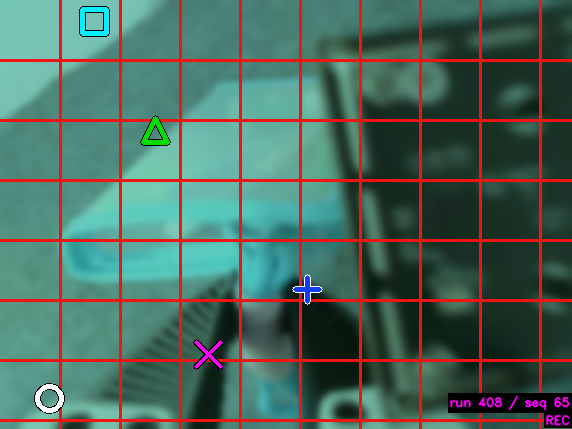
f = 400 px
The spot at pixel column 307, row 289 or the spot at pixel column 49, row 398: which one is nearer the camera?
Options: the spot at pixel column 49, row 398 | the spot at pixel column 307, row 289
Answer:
the spot at pixel column 307, row 289
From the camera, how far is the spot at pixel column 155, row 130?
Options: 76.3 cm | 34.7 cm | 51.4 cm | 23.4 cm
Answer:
34.7 cm
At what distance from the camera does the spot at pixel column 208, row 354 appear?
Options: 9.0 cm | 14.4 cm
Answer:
9.0 cm
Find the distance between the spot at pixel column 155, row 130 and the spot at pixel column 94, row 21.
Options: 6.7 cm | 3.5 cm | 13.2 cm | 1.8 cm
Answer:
13.2 cm
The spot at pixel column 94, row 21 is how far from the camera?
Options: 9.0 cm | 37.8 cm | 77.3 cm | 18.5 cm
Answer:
37.8 cm
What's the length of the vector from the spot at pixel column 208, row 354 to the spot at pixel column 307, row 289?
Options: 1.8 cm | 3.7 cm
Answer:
3.7 cm
